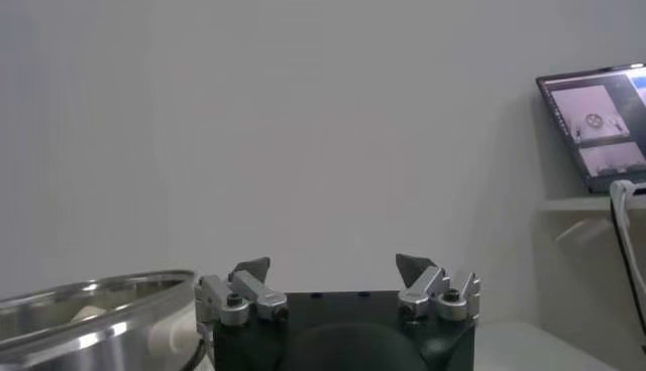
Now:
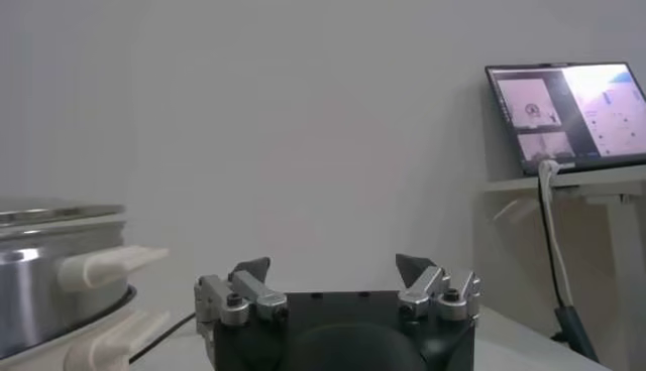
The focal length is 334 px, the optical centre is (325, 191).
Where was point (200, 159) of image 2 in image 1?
[250, 193]
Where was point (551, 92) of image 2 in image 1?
[615, 98]
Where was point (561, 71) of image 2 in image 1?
[625, 74]
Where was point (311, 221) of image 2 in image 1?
[361, 249]
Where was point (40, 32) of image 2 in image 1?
[104, 85]
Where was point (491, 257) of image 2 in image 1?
[555, 280]
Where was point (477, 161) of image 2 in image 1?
[534, 178]
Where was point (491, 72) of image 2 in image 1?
[543, 83]
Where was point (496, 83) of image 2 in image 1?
[549, 94]
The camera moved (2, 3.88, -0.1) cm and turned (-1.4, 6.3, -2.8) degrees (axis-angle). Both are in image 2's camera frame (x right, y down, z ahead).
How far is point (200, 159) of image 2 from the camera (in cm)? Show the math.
Match in image 1: (250, 193)
Lens distortion: small
With the camera's turn undone = (250, 193) rotated by (1.4, -6.3, 2.8) degrees = (210, 180)
Disparity in y = 180 - 159 = 21 px
Pixels from centre = 180 - 191 = -11 px
Depth = (focal length * move down - pixels from centre * move ahead) / disparity = (334 * 3.88 - (-11) * (-0.1)) / 21 = (1295.92 - 1.1) / 21 = 1294.82 / 21 = 61.7 cm
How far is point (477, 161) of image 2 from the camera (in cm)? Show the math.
Match in image 1: (534, 178)
Lens distortion: small
With the camera's turn undone = (534, 178) rotated by (1.4, -6.3, 2.8) degrees = (487, 180)
Disparity in y = 180 - 161 = 19 px
Pixels from centre = 180 - 191 = -11 px
Depth = (focal length * move down - pixels from centre * move ahead) / disparity = (334 * 3.88 - (-11) * (-0.1)) / 19 = (1295.92 - 1.1) / 19 = 1294.82 / 19 = 68.1 cm
